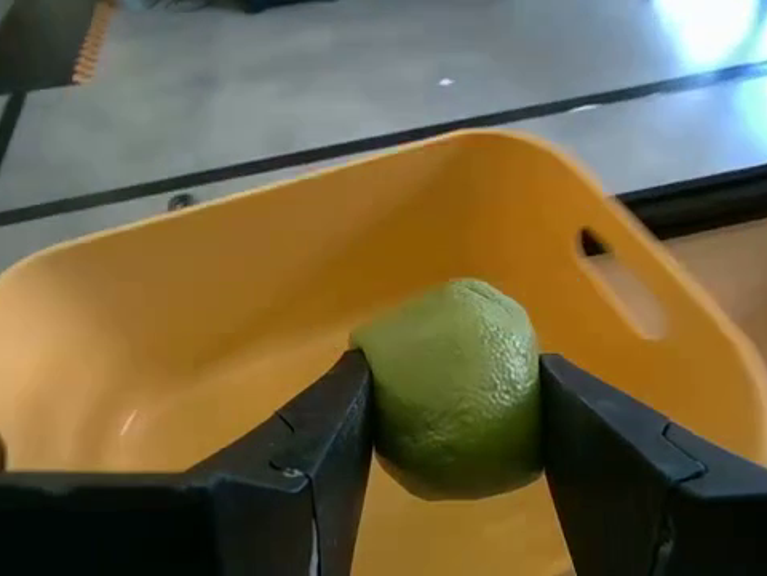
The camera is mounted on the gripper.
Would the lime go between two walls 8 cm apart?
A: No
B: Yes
B
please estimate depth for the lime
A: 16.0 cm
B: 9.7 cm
B
